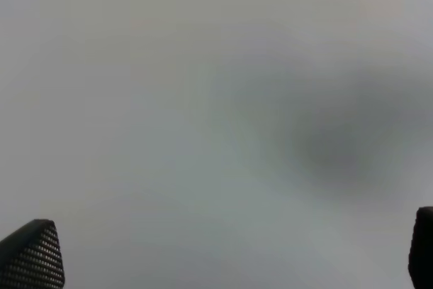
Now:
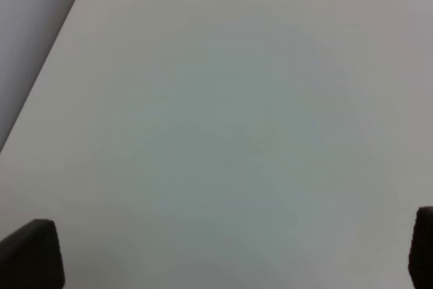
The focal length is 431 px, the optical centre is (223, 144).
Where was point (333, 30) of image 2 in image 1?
[162, 10]
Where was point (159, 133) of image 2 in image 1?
[18, 161]
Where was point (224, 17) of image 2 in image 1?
[49, 23]
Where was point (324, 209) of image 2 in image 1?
[206, 178]
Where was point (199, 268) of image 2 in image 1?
[104, 278]
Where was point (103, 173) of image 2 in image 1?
out of view
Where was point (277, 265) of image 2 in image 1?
[178, 245]
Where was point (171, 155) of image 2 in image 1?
[39, 179]
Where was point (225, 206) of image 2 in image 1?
[112, 210]
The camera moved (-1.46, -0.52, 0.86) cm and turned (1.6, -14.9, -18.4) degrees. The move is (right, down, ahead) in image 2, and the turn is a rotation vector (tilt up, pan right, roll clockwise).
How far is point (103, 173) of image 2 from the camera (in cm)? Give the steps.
In image 1: out of view, so can't triangulate
Depth ≈ 39.4 cm
